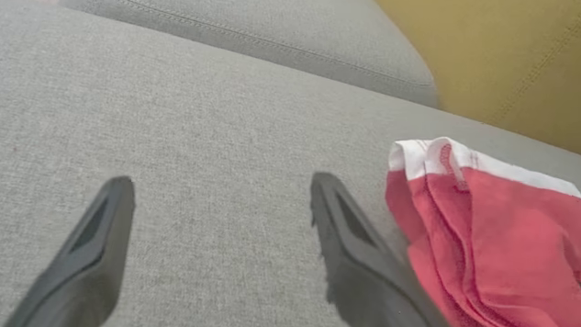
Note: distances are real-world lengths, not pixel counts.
Input: What's the length of the vector from the spot at [555, 119] to the spot at [293, 127]? A rough figure will do.
Output: The vector from the spot at [555, 119] to the spot at [293, 127] has a length of 21 in.
Input: What's the length of the vector from the spot at [472, 264] to the spot at [181, 301]? A rough figure will do.
Output: The vector from the spot at [472, 264] to the spot at [181, 301] has a length of 5 in.
Input: What's the length of the vector from the spot at [496, 259] to the spot at [532, 103]? A rough figure will do.
Output: The vector from the spot at [496, 259] to the spot at [532, 103] has a length of 21 in.
